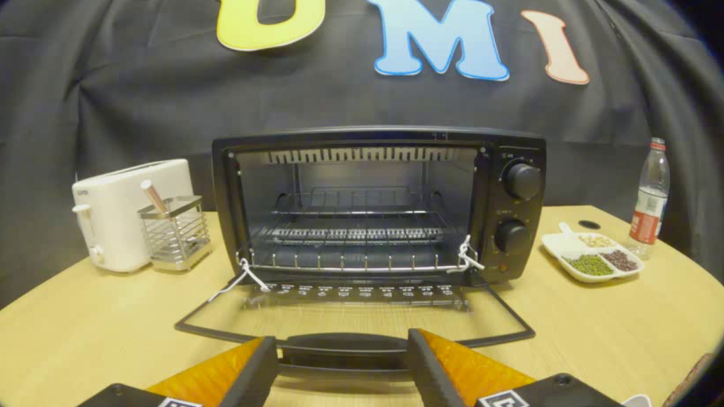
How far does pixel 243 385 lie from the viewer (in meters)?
0.084

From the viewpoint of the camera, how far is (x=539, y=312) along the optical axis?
254 mm

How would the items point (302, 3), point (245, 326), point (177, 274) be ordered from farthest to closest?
point (302, 3) > point (177, 274) > point (245, 326)

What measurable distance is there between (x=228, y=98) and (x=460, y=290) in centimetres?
68.3

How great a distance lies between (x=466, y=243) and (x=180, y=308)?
352 mm

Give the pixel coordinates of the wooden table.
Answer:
[82, 334]

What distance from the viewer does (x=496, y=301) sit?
29.1 cm

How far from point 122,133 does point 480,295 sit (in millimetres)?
957

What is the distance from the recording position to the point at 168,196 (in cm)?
43.1

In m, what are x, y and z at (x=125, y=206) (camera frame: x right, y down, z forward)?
(-0.361, 0.002, 0.325)

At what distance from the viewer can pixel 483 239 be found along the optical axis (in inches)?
11.34

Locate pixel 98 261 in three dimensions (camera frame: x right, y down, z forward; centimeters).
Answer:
(-43.6, 10.8, 30.9)

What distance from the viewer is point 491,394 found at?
0.072 metres

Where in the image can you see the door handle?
[346, 346]

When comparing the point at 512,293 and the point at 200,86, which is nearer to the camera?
the point at 512,293

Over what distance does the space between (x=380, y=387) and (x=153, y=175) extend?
1.575 ft

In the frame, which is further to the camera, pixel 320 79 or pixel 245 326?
pixel 320 79

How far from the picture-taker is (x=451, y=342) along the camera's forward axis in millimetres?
125

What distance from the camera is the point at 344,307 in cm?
29.7
